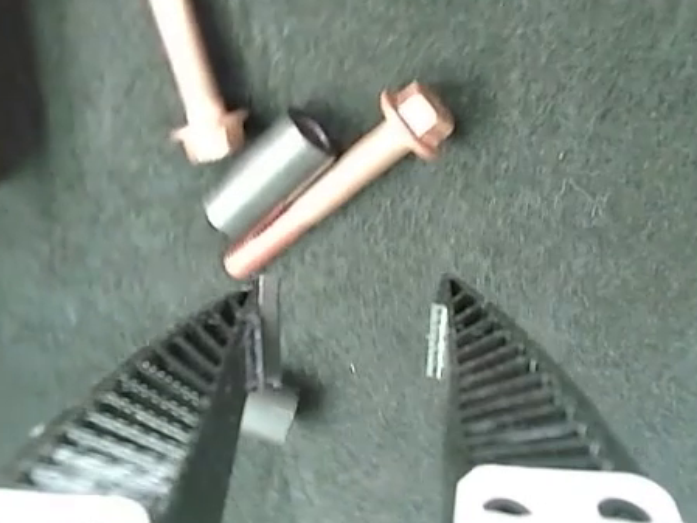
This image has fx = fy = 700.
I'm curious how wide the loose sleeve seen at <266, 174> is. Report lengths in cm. 1.7cm
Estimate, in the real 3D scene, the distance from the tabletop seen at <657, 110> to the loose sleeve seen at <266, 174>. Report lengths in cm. 9.4cm
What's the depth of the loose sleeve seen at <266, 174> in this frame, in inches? 6.6in
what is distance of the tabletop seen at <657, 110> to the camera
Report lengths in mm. 168mm
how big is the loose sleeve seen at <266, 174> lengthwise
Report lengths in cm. 3.7cm
